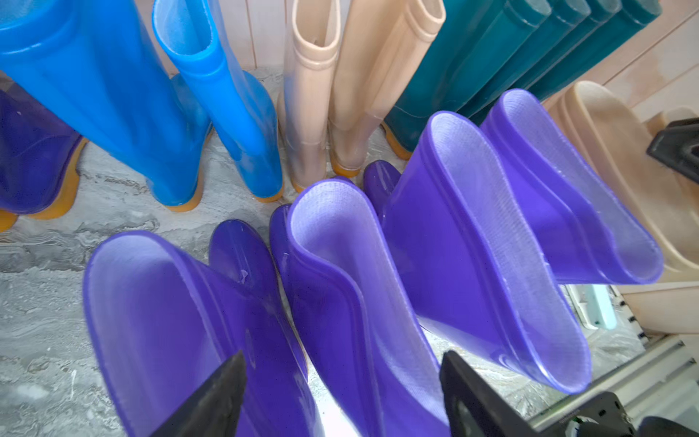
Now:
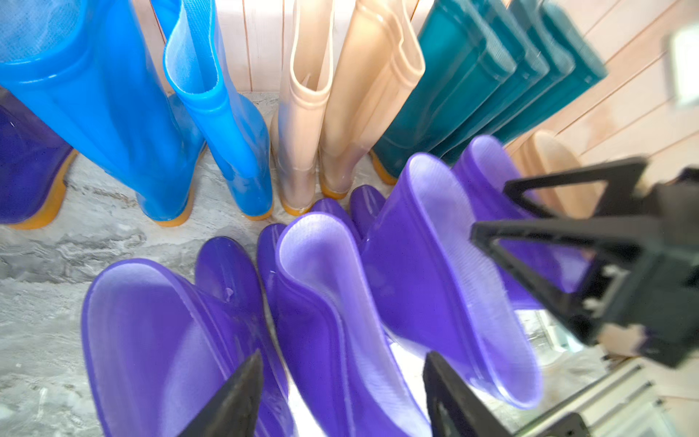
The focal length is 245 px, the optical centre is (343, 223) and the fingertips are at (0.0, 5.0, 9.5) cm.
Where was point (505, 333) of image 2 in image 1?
[545, 309]
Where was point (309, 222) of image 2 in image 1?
[322, 191]
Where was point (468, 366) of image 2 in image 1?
[505, 347]
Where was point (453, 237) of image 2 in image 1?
[482, 205]
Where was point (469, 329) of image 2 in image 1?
[505, 306]
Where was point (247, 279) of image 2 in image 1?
[261, 262]
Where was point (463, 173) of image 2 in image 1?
[493, 133]
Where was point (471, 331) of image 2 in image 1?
[508, 309]
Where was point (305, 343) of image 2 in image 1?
[323, 324]
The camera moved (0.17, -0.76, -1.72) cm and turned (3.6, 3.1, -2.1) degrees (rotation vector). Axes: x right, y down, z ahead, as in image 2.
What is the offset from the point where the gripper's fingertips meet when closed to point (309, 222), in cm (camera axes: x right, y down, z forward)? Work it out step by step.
In image 1: (322, 191)
Lens distortion: small, but non-square pixels can throw off triangulation
Depth ~ 14.5 cm
Right of the camera = (x - centre x) * depth / focal length = (309 - 343) * 14.5 / 245 = -2.0 cm
Down from the camera = (y - centre y) * depth / focal length = (222 - 223) * 14.5 / 245 = -0.1 cm
Offset = (right, down, depth) - fingertips = (-2.0, -0.1, 14.5) - (0.0, 5.0, 9.5) = (-2.0, -5.1, 5.0) cm
Between the fingers? no
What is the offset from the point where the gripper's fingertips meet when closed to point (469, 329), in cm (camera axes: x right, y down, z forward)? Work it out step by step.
In image 1: (505, 306)
Lens distortion: small
With the camera's turn undone = (505, 306) rotated by (-3.6, -3.1, 2.1) degrees = (487, 326)
Parallax in x = 487 - 469 = 18 px
Pixels from centre = 487 - 343 = 144 px
Depth = (focal length * move right - pixels from centre * move ahead) / parallax = (245 * 0.17 - 144 * (-1.72)) / 18 = (41.65 - (-247.68)) / 18 = 289.33 / 18 = 16.1 cm
Right of the camera ~ 8.3 cm
Down from the camera ~ 6.6 cm
Offset = (right, down, depth) - fingertips = (8.3, 6.6, 16.1) - (0.0, 5.0, 9.5) = (8.3, 1.6, 6.6) cm
Between the fingers? no
